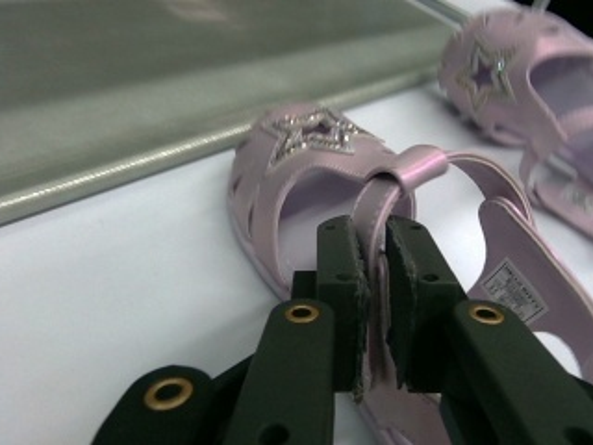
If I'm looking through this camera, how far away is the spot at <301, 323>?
about 6.6 centimetres
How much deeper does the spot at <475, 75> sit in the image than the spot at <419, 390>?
about 15.7 centimetres
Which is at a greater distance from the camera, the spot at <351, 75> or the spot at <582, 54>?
the spot at <351, 75>
